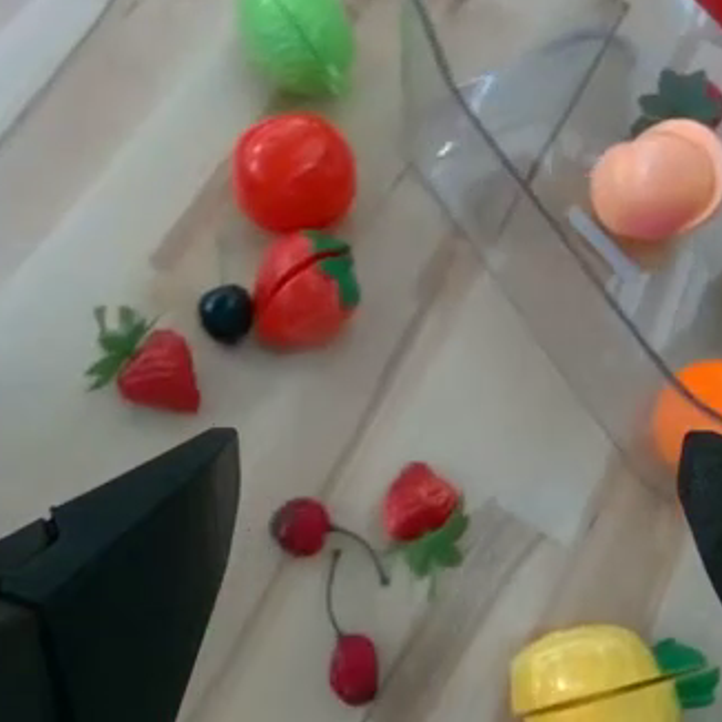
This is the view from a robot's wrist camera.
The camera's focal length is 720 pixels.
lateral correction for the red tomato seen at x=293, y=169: Left.
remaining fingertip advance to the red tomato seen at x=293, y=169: 8.1 inches.
